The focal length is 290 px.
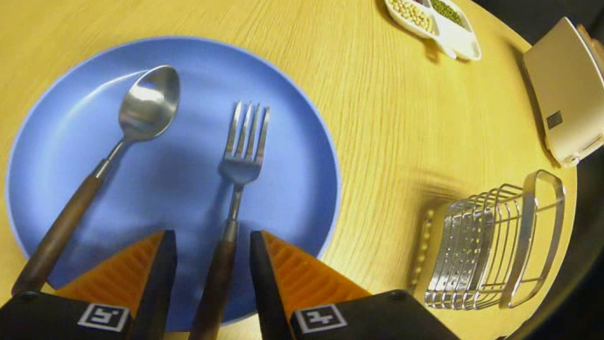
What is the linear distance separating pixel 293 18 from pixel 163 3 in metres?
0.130

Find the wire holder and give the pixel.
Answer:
(489, 245)

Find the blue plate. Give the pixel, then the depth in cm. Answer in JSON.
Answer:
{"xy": [90, 123], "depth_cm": 14.6}

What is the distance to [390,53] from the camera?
0.266m

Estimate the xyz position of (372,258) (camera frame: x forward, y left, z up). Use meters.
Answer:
(0.185, -0.051, -0.069)

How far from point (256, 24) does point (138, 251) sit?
0.751 ft

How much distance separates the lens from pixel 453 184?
232mm

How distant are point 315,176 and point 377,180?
0.183 feet

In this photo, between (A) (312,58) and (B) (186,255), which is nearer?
(B) (186,255)

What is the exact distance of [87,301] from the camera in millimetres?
68

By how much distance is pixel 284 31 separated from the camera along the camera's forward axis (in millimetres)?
233

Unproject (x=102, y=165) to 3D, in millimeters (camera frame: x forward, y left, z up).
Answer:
(135, 112, -1)

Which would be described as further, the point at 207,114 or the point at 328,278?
the point at 207,114

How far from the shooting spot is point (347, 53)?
0.805 ft

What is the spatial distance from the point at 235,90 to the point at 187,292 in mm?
152

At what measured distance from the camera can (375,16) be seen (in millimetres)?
285

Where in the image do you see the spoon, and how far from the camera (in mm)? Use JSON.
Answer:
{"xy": [109, 158], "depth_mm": 140}

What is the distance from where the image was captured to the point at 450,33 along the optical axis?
0.970 ft

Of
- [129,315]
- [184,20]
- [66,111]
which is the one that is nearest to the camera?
[129,315]

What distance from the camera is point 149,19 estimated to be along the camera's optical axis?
0.634 feet
